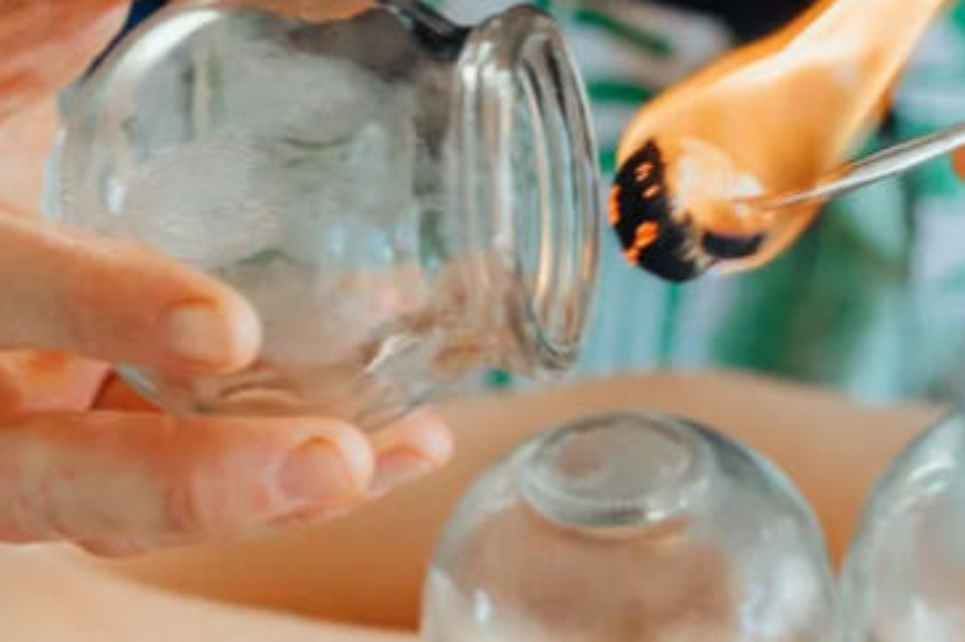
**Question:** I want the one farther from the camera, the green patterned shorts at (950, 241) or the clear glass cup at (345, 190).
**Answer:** The green patterned shorts

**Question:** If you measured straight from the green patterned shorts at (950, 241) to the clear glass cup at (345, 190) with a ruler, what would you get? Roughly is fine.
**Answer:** 25 centimetres

